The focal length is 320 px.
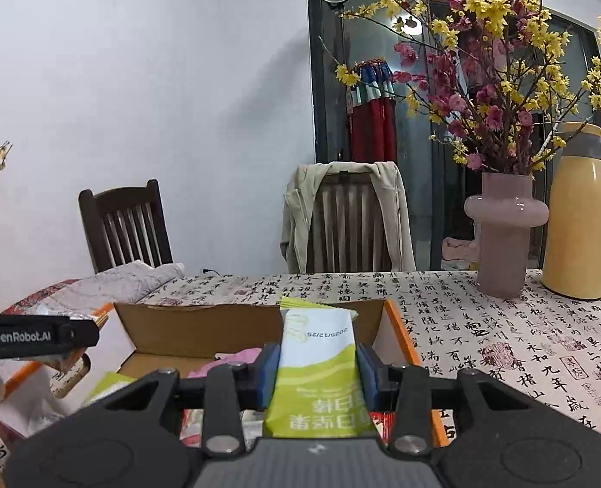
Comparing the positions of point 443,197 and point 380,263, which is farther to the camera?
point 443,197

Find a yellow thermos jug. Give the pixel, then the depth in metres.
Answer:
[580,219], 0.379 metres

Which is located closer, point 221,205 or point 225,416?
point 225,416

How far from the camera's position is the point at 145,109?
3.597ft

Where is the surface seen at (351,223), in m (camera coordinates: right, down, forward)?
(0.213, -0.086, 1.325)

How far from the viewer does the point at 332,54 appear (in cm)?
177.9

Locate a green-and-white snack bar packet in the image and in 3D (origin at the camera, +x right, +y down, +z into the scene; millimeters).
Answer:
(317,364), at (7, 49, 124)

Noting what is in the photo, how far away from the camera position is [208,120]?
5.498 feet

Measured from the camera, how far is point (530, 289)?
45.8cm

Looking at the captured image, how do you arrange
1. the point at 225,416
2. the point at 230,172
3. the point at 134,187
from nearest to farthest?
the point at 225,416 < the point at 134,187 < the point at 230,172

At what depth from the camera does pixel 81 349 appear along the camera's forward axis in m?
0.148

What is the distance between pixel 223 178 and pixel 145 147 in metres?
0.691

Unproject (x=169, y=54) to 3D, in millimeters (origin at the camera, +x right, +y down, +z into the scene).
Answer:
(-618, -900, 1221)

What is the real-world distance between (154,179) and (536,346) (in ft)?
4.150

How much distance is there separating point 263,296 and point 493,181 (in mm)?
417

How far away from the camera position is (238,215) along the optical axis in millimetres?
1837

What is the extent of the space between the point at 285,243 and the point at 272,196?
0.536 m

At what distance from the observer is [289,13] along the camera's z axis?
1.667 metres

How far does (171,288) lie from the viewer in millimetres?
588
